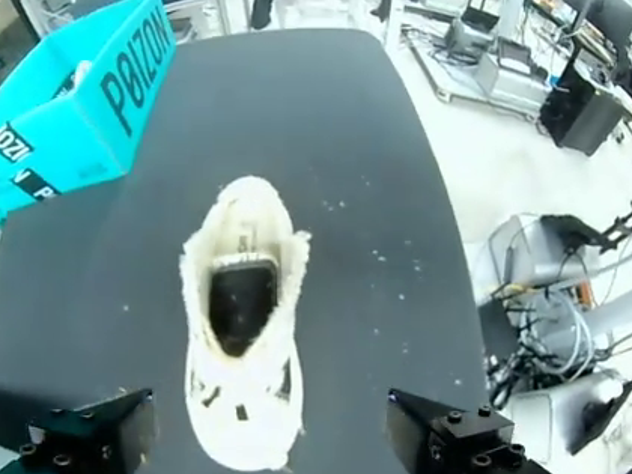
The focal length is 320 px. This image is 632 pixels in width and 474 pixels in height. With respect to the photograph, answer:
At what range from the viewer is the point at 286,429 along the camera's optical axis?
0.208m

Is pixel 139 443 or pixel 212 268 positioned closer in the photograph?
pixel 139 443

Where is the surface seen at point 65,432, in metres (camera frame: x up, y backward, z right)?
(-0.047, -0.050, -0.062)

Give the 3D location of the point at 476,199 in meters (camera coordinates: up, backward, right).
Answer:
(0.193, -1.315, 0.728)

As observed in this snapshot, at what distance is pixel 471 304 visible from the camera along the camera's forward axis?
0.303 metres

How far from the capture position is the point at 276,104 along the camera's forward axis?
17.31 inches

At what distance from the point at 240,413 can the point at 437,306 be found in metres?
0.213

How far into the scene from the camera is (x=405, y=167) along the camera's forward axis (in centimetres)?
38.6

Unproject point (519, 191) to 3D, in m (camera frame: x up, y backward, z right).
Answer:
(0.269, -1.372, 1.039)

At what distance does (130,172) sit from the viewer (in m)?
0.379

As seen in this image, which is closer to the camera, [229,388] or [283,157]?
[229,388]

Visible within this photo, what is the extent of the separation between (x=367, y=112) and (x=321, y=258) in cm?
24.6

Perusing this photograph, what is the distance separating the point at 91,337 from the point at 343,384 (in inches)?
10.70

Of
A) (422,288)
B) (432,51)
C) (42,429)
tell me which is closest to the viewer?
(42,429)

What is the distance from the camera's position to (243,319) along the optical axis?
22.6 cm

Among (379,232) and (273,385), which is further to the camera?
(379,232)

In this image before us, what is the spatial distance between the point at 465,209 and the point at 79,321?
137.8 cm

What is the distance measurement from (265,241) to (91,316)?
21.6cm

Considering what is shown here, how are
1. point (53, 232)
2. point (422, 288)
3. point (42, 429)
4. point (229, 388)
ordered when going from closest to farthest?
point (42, 429) < point (229, 388) < point (422, 288) < point (53, 232)

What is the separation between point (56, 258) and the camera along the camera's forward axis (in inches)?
12.40

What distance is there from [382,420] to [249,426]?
0.124 meters

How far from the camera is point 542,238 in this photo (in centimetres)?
85.6

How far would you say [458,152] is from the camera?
1.452 meters
